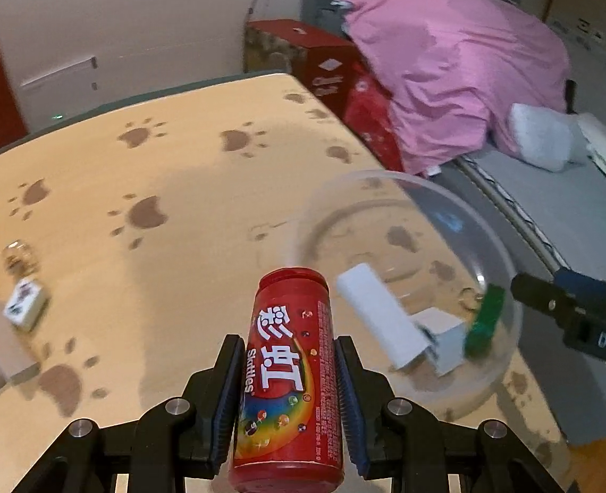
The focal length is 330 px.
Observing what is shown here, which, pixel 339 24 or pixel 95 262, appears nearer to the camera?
pixel 95 262

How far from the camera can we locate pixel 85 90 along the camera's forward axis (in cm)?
121.8

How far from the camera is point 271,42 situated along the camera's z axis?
124.2 cm

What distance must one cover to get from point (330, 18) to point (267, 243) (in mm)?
1533

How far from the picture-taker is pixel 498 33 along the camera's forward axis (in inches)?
37.80

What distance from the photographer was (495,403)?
22.9 cm

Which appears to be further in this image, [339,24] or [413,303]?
[339,24]

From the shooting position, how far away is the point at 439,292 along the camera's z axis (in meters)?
0.29

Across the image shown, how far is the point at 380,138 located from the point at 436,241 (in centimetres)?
112.6

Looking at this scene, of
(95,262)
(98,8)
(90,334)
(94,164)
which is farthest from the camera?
(98,8)

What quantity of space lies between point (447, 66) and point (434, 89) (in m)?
0.10

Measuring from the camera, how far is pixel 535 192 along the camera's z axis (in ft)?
3.19

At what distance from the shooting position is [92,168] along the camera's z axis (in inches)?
12.63

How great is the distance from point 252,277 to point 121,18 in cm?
155.2

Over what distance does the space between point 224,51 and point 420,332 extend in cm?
169.2

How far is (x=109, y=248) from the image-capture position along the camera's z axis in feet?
0.87

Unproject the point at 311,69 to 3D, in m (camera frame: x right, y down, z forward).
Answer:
(0.041, -0.718, 1.194)

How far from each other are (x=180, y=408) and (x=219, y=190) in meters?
0.28

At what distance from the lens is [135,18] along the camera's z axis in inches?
43.26

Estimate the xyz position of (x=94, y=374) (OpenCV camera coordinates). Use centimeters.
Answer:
(-15.9, 9.7, 20.0)

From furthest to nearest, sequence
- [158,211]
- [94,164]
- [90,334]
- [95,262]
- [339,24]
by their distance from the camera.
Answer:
[339,24], [94,164], [158,211], [95,262], [90,334]

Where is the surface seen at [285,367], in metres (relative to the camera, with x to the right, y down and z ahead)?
(-0.005, 0.036, 0.094)

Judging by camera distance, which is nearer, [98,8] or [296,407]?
[296,407]
